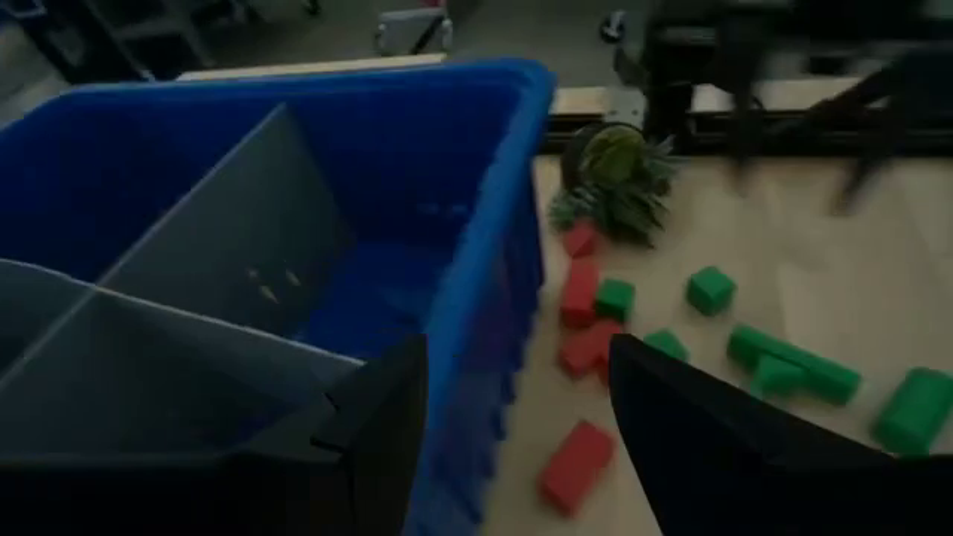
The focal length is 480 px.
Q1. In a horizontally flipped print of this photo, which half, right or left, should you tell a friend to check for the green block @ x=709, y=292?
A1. left

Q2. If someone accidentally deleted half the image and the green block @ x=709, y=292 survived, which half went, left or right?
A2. left

